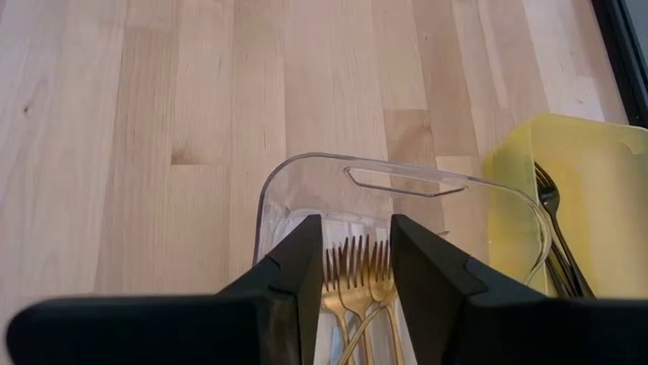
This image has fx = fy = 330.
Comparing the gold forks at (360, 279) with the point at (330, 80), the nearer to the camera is the gold forks at (360, 279).
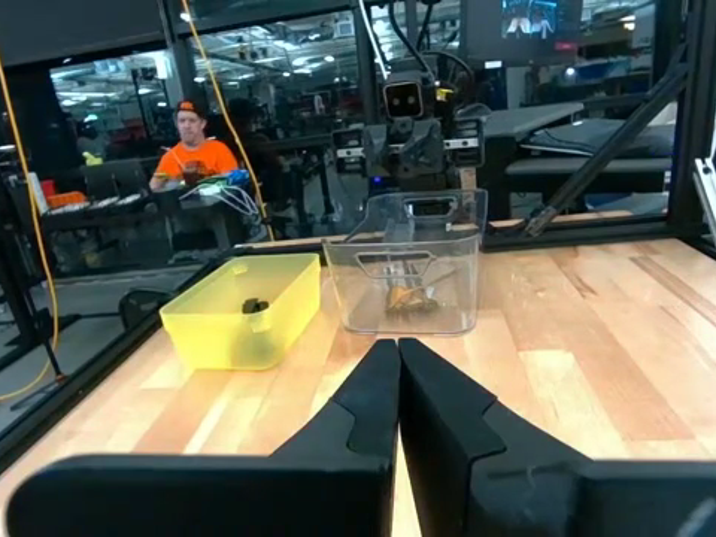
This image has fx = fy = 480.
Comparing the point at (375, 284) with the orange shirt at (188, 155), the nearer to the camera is the point at (375, 284).
